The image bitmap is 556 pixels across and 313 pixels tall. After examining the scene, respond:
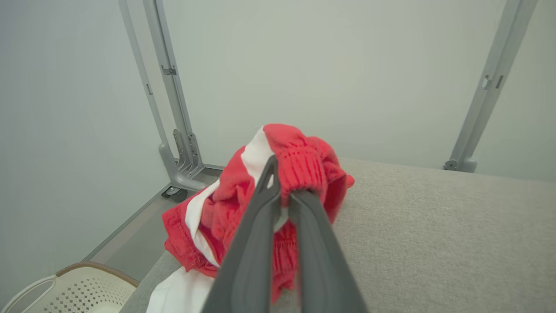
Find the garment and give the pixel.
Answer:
[299, 165]

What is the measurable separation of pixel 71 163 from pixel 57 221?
14.3 cm

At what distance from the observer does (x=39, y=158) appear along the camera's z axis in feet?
1.462

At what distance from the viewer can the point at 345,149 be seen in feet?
2.462

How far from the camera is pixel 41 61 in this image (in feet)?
1.401

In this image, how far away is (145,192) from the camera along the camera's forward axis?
738mm

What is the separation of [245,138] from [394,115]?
52.2cm

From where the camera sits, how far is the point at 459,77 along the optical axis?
1.828ft

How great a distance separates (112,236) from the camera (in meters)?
0.631

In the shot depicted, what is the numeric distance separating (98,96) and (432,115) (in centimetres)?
94.1

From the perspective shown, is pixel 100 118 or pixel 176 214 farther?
pixel 100 118

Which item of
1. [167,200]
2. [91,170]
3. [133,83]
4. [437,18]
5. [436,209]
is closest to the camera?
[436,209]

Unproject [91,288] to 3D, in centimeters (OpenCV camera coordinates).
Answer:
(-46.4, 34.6, 50.1)

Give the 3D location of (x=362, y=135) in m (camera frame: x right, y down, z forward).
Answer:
(0.282, -0.046, 0.709)

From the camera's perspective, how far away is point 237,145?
86.6cm

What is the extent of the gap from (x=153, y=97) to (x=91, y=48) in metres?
0.245

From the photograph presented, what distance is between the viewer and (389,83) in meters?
0.612

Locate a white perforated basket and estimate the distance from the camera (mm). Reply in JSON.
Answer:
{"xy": [73, 289], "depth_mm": 476}

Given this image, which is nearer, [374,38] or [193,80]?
[374,38]
